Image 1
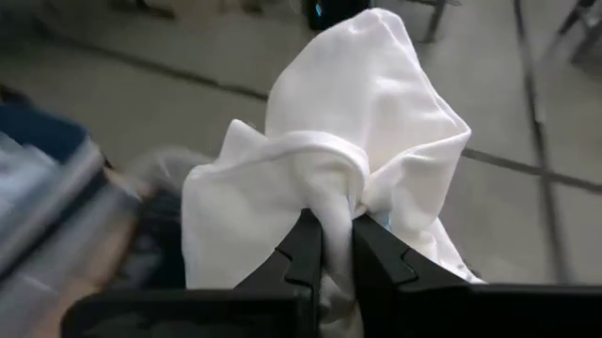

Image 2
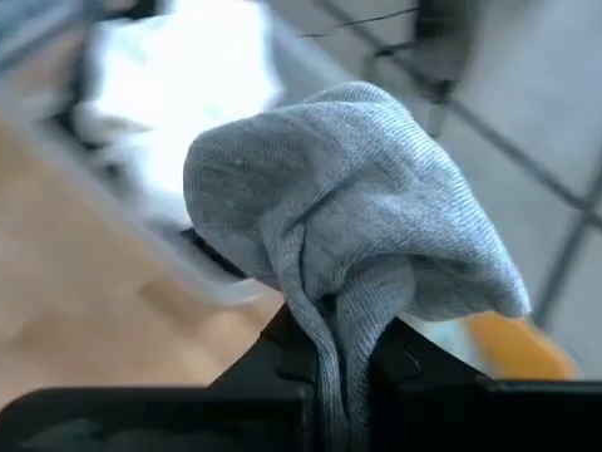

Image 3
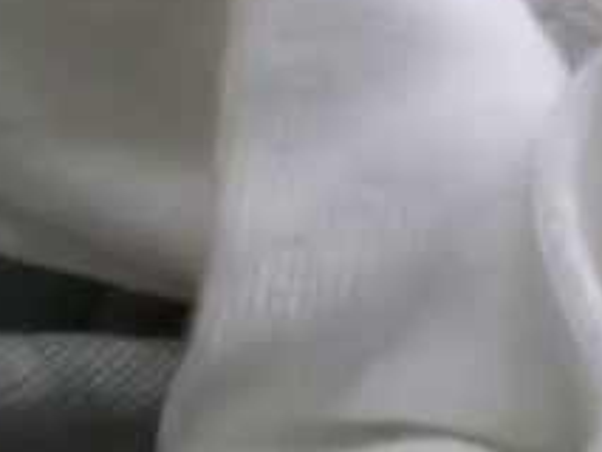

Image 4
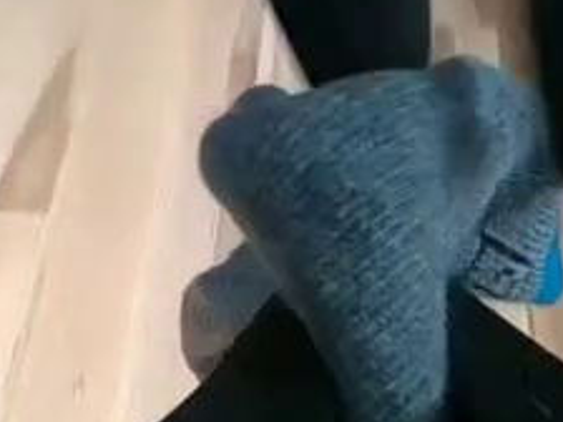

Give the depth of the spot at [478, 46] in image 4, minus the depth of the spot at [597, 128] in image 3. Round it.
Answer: 38 centimetres
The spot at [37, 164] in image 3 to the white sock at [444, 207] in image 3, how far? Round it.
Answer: 5 centimetres
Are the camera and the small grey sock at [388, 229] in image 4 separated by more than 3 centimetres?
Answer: yes
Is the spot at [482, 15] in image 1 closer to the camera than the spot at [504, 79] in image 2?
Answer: no
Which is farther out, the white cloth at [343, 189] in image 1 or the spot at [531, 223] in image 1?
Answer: the spot at [531, 223] in image 1
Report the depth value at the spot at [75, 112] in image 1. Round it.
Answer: 177 centimetres
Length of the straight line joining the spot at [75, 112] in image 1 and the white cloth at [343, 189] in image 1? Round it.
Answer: 219 centimetres
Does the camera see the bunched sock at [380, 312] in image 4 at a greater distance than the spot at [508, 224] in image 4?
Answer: no
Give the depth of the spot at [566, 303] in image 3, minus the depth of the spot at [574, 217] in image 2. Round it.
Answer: -166 centimetres
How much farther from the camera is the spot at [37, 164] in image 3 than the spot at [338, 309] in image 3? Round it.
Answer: 3 centimetres
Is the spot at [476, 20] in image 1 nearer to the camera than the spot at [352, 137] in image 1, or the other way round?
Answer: the spot at [352, 137] in image 1
